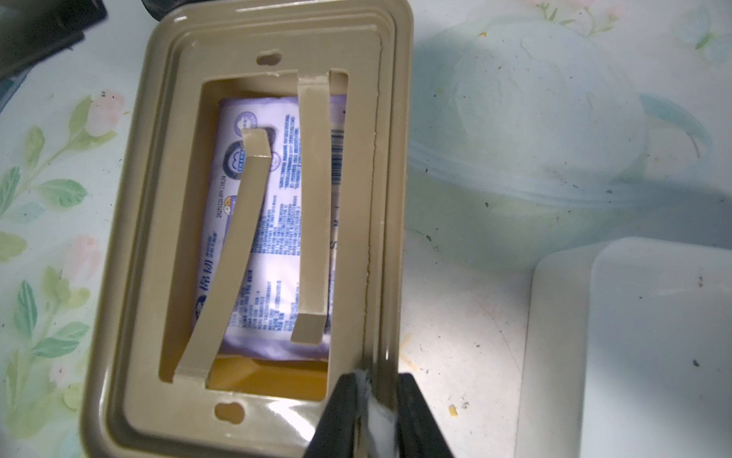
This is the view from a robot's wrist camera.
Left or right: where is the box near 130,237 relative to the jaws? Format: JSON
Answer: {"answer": "left"}
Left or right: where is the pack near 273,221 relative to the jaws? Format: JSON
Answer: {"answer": "left"}
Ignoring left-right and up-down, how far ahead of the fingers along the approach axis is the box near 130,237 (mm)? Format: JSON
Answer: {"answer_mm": 42}
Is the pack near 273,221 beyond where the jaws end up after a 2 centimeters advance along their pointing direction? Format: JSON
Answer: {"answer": true}
